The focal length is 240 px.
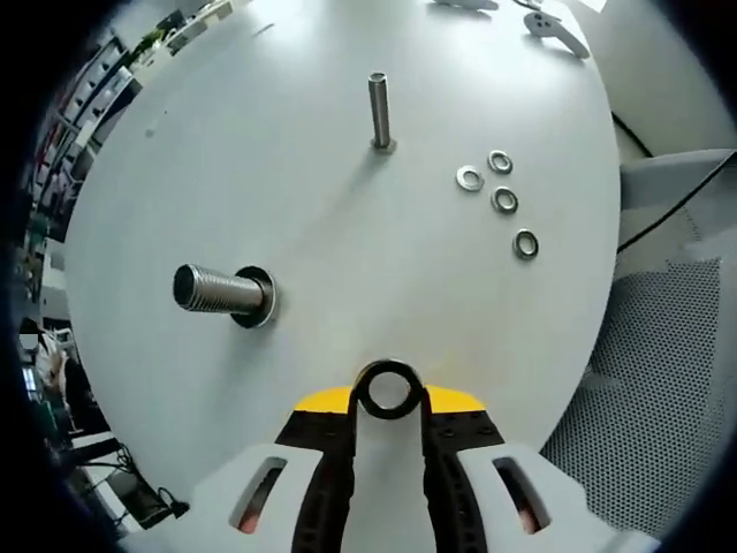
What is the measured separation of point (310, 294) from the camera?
135 mm

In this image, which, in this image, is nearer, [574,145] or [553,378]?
[553,378]

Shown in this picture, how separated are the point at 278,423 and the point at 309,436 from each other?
8.1 cm

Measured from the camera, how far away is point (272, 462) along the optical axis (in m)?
0.05

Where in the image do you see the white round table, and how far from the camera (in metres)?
(311, 230), 0.140 metres

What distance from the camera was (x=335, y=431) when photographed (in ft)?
0.23

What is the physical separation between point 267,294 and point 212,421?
4.58 inches

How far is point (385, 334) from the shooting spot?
13.0cm

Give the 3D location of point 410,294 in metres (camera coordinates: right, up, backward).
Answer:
(0.013, -0.007, -0.132)

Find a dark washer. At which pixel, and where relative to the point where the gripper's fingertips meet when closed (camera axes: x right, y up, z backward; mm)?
(388, 391), offset (4, -10, -1)

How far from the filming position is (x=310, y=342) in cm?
13.1

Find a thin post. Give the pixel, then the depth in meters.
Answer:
(380, 111), 0.106 meters

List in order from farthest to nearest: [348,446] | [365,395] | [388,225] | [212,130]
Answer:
[212,130]
[388,225]
[365,395]
[348,446]

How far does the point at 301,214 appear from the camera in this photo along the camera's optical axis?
5.58 inches

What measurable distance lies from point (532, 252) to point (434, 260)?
6.4 cm

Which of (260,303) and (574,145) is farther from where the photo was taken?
(574,145)

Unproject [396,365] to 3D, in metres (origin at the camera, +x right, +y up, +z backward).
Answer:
(0.005, -0.043, -0.120)

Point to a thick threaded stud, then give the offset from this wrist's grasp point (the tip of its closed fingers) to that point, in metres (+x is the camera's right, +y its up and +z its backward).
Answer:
[217,289], offset (-0.067, 0.047, 0.041)

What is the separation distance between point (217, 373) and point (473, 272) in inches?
7.08

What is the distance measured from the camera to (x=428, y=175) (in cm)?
14.2

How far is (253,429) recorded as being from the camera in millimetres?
124
